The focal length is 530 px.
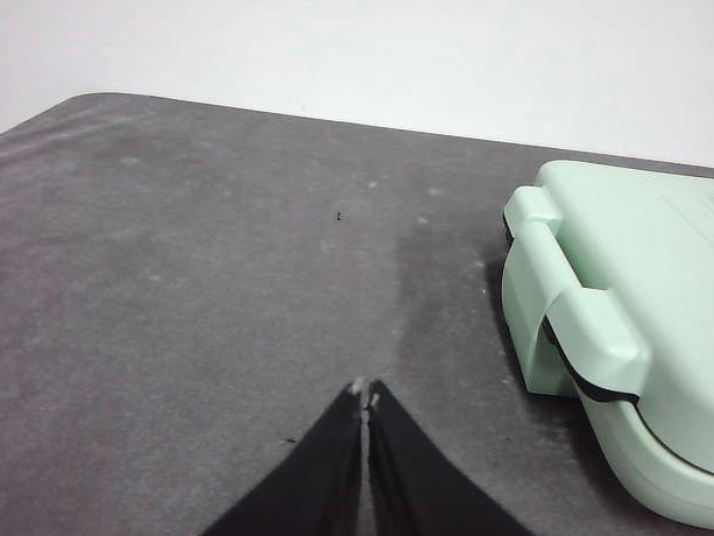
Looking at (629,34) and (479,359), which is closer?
(479,359)

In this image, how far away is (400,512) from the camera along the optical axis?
0.248 feet

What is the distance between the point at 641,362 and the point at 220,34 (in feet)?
2.026

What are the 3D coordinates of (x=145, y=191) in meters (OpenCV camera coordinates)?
(-0.183, -0.066, 0.463)

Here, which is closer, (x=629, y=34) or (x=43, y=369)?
(x=43, y=369)

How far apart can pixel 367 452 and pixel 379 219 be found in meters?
0.356

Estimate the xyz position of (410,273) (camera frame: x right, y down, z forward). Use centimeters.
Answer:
(4.0, 0.4, 39.5)

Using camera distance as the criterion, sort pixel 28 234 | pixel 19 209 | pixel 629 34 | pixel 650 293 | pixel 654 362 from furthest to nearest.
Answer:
pixel 629 34 > pixel 19 209 > pixel 28 234 > pixel 650 293 > pixel 654 362

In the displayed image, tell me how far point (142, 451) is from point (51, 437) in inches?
1.65

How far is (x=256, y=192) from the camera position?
0.484 m

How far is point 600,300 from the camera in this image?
243 mm

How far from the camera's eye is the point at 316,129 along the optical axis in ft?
2.142

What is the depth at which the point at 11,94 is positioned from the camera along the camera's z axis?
69.9cm

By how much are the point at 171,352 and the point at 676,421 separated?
24.3cm

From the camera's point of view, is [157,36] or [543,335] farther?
[157,36]

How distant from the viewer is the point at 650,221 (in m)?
0.301

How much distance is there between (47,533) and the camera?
0.672 feet

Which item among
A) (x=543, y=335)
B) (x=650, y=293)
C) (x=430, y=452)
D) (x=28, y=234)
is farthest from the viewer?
(x=28, y=234)

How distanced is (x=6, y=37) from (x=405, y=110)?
50.7 cm

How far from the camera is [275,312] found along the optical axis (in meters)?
0.336

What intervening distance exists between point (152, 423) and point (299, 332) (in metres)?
0.099

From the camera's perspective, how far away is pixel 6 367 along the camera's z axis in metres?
0.275

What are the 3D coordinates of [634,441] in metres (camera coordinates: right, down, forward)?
(0.110, 0.069, 0.210)
